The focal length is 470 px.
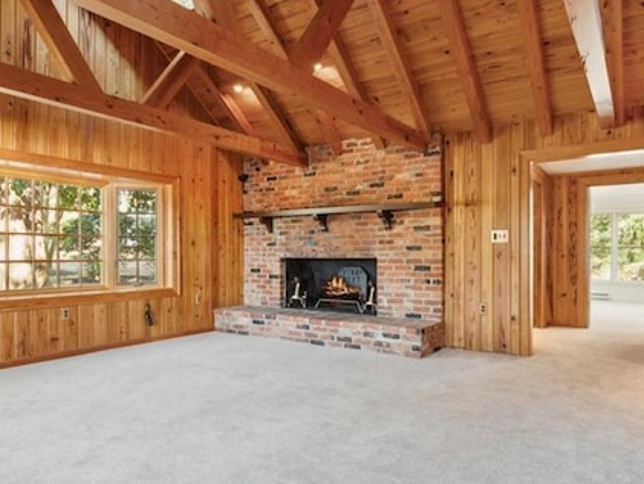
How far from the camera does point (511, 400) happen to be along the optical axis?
3.42 m

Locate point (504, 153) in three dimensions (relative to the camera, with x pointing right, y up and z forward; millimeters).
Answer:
(1963, 950, 5144)

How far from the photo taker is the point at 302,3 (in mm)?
4539

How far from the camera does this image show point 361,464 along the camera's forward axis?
237 centimetres

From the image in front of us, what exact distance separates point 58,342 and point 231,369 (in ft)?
6.53

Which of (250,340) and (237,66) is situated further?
(250,340)

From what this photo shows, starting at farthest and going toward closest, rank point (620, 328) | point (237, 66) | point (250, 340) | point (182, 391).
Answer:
point (620, 328) → point (250, 340) → point (182, 391) → point (237, 66)

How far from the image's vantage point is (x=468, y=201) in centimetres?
534

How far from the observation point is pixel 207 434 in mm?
2760

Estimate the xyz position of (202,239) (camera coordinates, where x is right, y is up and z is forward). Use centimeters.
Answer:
(-161, 3, 630)

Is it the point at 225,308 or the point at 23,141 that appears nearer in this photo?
the point at 23,141

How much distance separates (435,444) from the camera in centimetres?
262

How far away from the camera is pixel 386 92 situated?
17.1ft

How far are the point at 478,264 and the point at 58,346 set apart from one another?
4.56m

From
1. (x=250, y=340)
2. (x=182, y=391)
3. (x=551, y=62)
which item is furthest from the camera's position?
(x=250, y=340)

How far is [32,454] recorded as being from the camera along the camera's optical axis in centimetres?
247

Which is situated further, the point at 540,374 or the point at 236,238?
the point at 236,238

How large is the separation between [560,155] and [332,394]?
3410 mm

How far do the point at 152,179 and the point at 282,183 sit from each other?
5.79ft

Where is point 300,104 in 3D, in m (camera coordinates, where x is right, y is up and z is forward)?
(-0.27, 1.68, 5.79)

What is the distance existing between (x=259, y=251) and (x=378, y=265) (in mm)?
1897

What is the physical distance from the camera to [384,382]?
3.87 m

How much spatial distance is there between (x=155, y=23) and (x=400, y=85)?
118 inches
